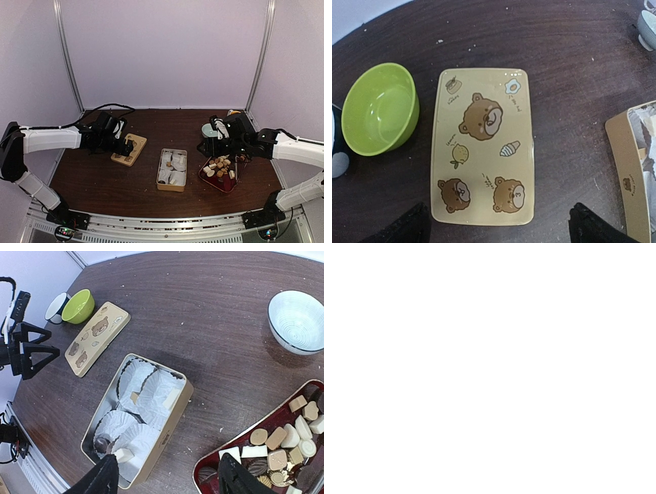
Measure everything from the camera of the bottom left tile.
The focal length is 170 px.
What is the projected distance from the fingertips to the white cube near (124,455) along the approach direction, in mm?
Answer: It's 109 mm.
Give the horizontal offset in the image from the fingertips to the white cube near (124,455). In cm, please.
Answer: For the white cube near (124,455): 6.6 cm left.
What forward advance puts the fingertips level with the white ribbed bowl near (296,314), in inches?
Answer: Something like 6.9 in.
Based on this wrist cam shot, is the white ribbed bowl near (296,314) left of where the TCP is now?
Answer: no
